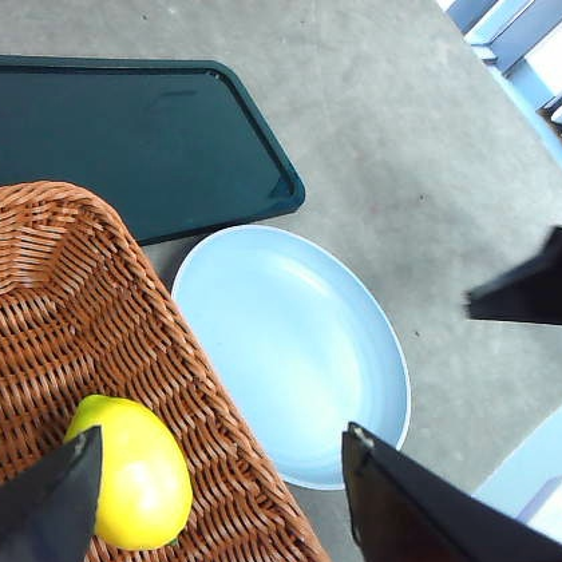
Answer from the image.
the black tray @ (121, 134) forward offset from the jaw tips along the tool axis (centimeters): 37.4
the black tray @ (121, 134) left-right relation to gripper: left
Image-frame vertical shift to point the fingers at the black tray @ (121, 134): up
